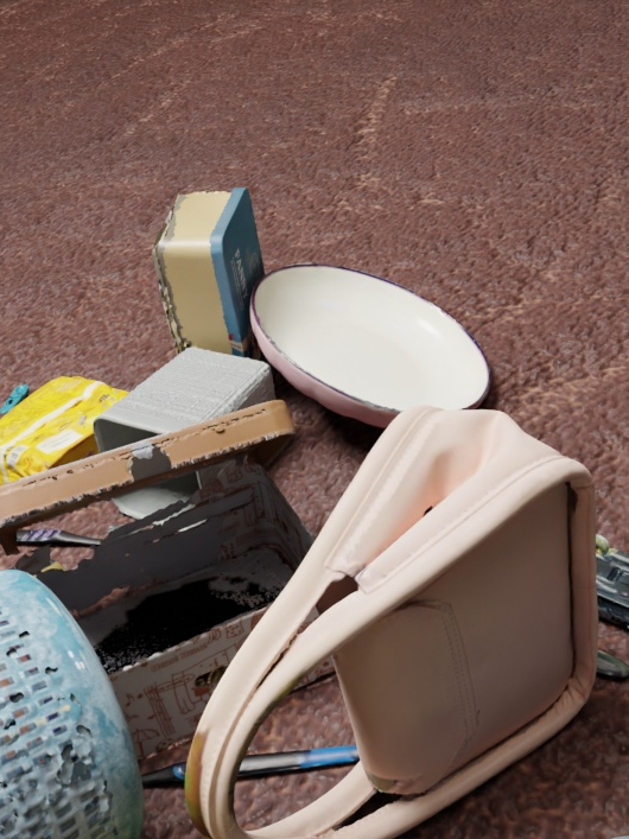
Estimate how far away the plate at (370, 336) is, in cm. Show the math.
Edges: (250, 307), (488, 392)
True size ≈ 19.3 cm
Apparent size = √((488 − 250)² + (392 − 307)²) = 253 px
Focal length ≈ 1090 px
Depth = focal length × true size ÷ apparent size = 1090 × 19.3 ÷ 253 = 83.2 cm
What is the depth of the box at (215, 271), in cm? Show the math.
Edges: (204, 190), (226, 353)
True size ≈ 12.8 cm
Apparent size = √((226 − 204)² + (353 − 190)²) = 164 px
Depth = focal length × true size ÷ apparent size = 1090 × 12.8 ÷ 164 = 85.1 cm
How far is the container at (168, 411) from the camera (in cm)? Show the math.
Edges: (113, 502), (272, 374)
True size ≈ 15.0 cm
Apparent size = √((272 − 113)² + (502 − 374)²) = 204 px
Depth = focal length × true size ÷ apparent size = 1090 × 15.0 ÷ 204 = 80.1 cm
